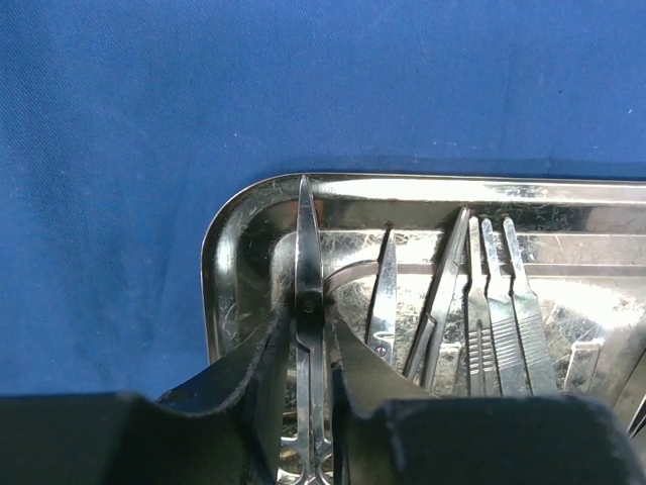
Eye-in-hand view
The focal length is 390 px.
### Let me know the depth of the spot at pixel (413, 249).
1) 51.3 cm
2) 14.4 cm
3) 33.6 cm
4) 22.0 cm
2)

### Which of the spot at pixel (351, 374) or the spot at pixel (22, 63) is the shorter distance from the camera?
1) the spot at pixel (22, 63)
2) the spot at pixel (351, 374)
2)

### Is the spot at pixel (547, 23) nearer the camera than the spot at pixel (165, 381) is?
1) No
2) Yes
2)

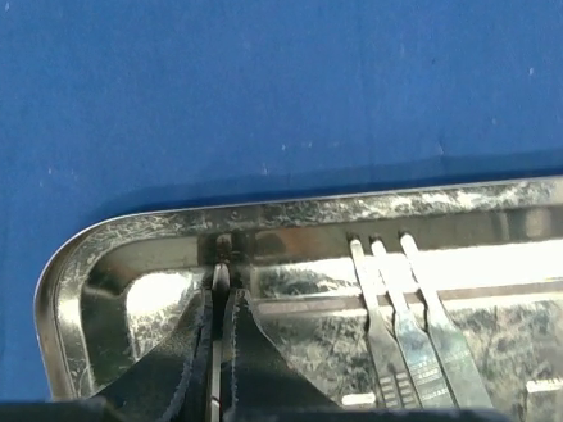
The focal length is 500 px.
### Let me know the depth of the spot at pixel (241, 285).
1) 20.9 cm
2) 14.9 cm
2)

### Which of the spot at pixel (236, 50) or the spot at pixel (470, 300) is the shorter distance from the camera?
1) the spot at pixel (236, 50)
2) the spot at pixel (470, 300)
1)

